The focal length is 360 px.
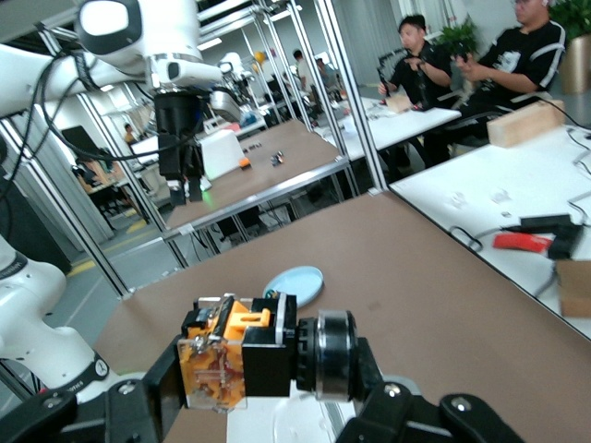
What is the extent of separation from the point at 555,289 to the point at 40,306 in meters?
1.067

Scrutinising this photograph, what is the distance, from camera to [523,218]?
93.4cm

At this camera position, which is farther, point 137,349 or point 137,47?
point 137,349

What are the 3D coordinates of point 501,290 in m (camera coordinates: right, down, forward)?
(0.442, 0.146, 0.767)

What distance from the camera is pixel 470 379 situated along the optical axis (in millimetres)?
615

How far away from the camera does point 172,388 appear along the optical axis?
12.8cm

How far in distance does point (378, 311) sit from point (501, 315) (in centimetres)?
26.0

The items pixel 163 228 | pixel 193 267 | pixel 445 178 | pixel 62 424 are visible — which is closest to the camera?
pixel 62 424

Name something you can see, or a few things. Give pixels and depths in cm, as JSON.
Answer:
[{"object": "switch", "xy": [263, 354], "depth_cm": 12.5}]

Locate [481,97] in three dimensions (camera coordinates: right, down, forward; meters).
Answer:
(1.289, -0.880, 2.482)

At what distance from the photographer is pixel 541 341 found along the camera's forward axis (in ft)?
2.067

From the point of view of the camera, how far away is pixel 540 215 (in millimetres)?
946

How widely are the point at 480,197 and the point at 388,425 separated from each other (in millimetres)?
1199

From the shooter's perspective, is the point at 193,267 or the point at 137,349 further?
the point at 193,267

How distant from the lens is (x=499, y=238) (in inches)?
35.71

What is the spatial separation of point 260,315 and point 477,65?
2868 millimetres

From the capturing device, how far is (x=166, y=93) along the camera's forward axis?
450 millimetres

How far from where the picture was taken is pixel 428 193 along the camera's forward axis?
1.296 m
